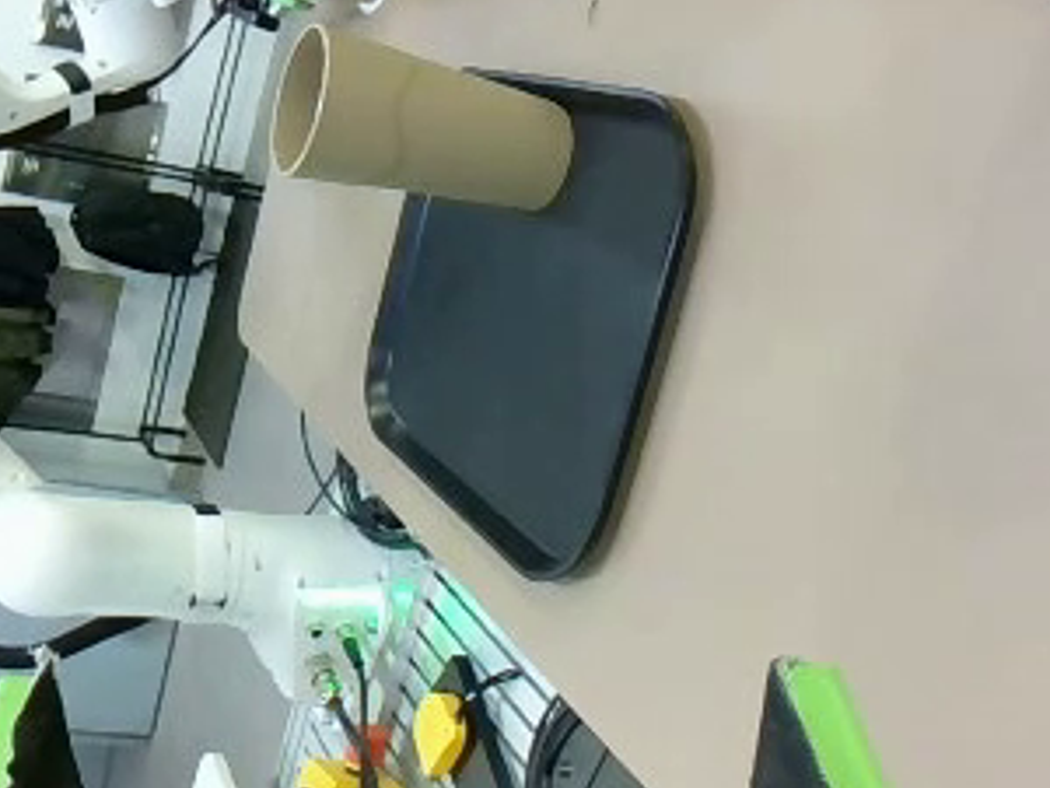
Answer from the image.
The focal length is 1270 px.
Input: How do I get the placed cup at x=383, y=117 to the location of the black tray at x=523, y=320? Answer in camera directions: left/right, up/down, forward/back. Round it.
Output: right: 0.08 m, down: 0.10 m, forward: 0.08 m
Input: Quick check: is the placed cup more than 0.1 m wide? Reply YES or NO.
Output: NO
